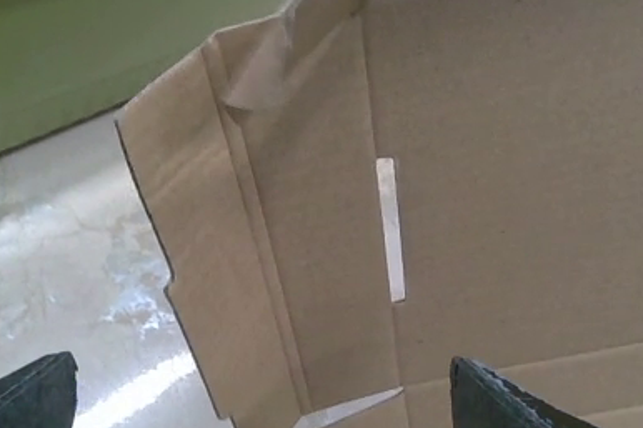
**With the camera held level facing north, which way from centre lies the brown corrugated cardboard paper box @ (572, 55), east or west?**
east

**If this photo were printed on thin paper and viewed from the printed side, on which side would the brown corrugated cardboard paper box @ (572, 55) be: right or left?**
right

